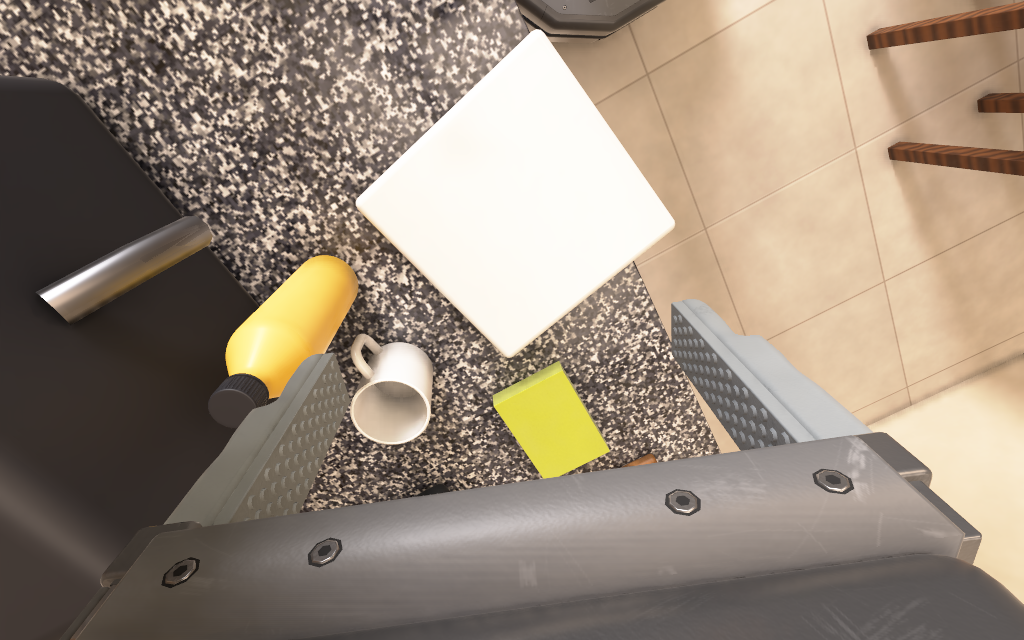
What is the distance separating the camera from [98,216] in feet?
1.32

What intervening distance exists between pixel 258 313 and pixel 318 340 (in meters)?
0.05

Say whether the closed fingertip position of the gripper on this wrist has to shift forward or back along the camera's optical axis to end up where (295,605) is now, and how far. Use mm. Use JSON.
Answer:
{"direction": "back", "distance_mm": 102}

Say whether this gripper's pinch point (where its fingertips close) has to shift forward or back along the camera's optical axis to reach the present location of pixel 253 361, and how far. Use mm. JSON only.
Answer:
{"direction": "forward", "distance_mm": 191}

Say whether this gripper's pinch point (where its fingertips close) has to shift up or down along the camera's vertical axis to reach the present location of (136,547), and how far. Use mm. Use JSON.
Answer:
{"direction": "down", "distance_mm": 30}

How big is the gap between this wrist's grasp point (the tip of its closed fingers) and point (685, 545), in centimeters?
10.6

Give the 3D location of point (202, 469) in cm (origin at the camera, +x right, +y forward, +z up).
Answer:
(-23.8, 37.4, -11.5)

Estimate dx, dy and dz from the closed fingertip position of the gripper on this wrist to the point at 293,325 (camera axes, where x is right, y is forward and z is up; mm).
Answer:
(-172, 225, 7)

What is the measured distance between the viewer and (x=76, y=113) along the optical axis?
0.44 meters

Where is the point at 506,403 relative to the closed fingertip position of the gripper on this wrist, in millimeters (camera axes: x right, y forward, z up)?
(-5, 459, -96)

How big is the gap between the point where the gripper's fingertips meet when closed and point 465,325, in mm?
442

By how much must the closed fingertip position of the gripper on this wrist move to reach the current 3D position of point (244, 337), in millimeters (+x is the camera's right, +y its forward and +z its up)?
(-201, 206, -2)

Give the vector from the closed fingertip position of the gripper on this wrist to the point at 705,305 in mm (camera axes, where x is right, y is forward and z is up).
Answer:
(62, -12, 16)

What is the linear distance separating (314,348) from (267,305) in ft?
0.19

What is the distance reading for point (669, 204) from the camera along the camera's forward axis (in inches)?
59.34

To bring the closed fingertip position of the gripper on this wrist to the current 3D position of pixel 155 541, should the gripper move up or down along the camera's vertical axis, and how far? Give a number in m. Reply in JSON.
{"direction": "down", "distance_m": 0.023}

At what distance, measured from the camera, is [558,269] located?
0.56m

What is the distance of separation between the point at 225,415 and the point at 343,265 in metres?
0.25

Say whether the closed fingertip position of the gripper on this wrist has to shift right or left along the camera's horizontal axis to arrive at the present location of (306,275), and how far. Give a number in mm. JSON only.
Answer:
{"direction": "left", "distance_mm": 201}

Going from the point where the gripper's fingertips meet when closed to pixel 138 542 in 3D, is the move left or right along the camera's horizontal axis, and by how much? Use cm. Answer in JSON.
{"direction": "left", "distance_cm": 6.6}
